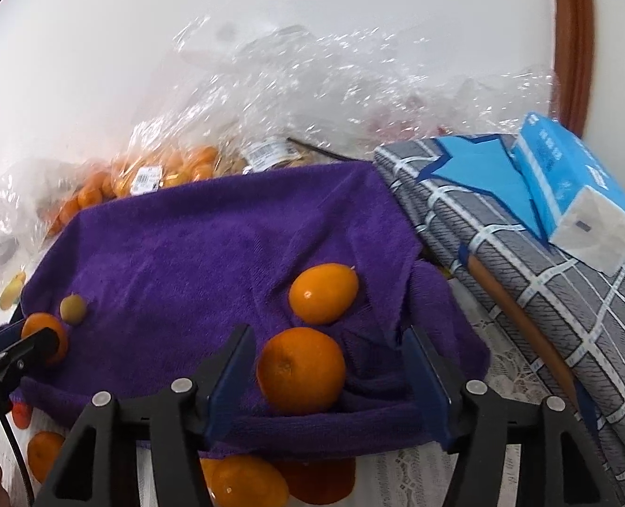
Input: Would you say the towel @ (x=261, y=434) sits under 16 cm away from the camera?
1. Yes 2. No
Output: 1. Yes
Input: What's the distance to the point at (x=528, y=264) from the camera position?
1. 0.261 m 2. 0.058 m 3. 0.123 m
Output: 3. 0.123 m
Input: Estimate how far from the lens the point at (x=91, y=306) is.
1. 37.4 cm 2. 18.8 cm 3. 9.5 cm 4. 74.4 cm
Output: 2. 18.8 cm
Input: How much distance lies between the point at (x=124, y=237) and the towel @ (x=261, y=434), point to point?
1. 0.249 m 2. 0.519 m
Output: 1. 0.249 m
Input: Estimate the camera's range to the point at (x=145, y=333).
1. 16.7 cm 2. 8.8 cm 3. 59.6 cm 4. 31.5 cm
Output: 1. 16.7 cm
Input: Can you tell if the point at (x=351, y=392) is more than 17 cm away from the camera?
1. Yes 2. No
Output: 2. No
